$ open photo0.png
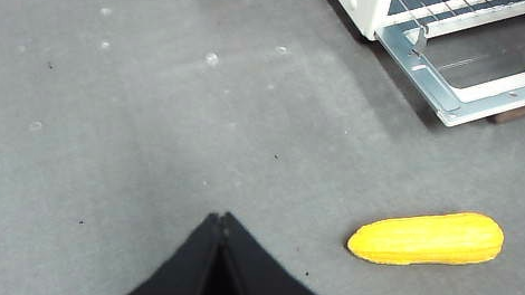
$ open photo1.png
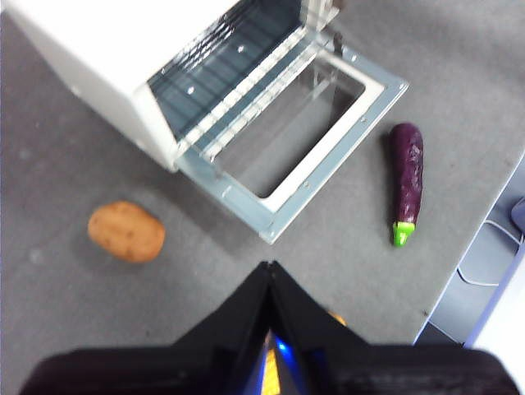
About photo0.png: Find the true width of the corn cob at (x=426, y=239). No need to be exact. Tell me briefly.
About 0.04 metres, judging by the image.
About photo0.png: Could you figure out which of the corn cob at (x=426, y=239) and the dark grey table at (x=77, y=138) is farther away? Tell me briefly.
the dark grey table
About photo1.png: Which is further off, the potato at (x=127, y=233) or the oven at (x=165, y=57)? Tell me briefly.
The potato sits farther back.
